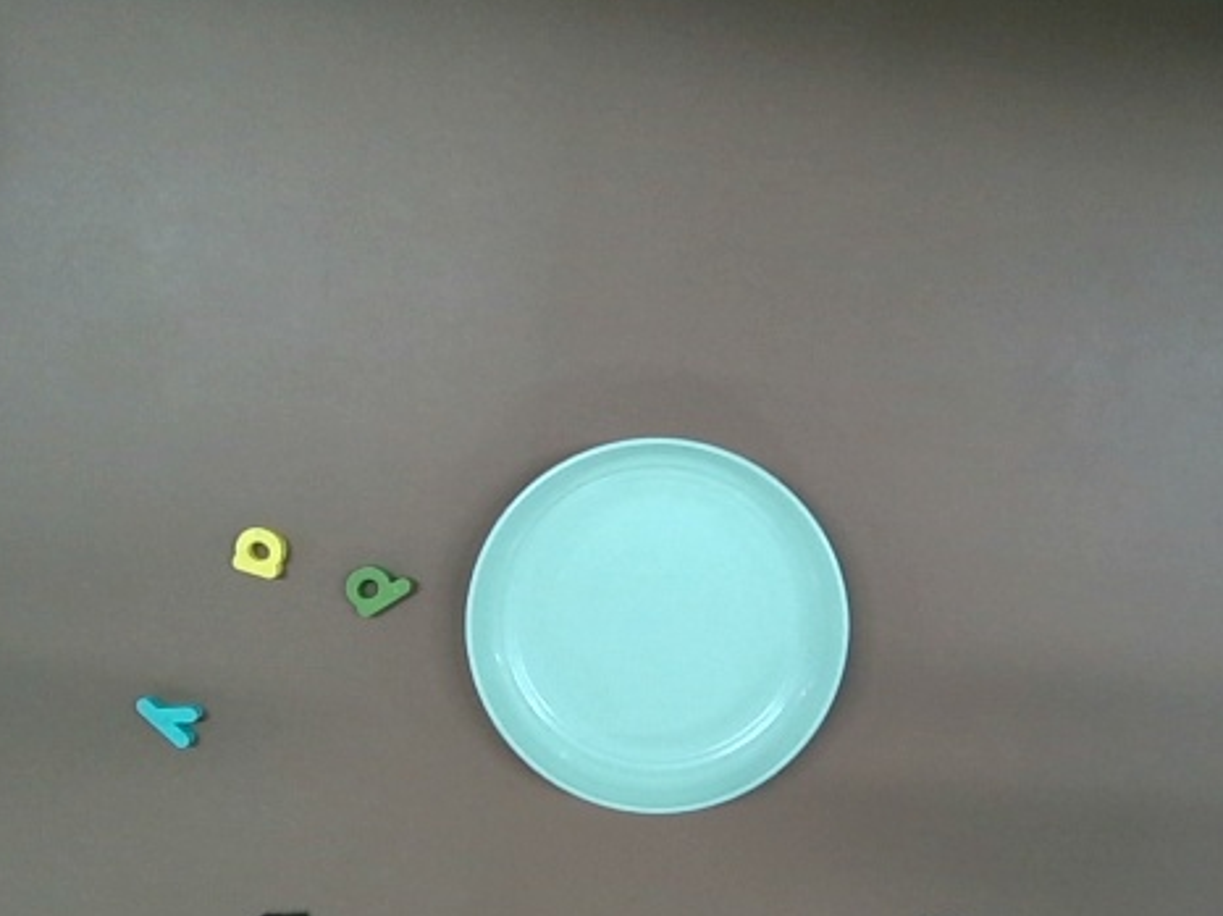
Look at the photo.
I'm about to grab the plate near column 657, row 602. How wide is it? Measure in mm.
200
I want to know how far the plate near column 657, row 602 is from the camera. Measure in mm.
549
